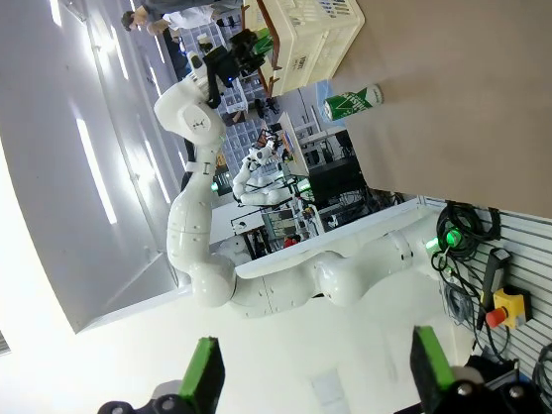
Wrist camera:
The point at (87, 384) lies at roughly 1.32 m from the camera.
Between the point at (389, 308) and the point at (12, 189), the one more in the foreground is the point at (389, 308).
In this photo, of the point at (3, 347) and the point at (352, 398), the one closer to the camera is the point at (352, 398).
Measured from the camera, the point at (468, 3) is 0.37 m away.
From the lens, the point at (83, 386) is about 1.32 m away.
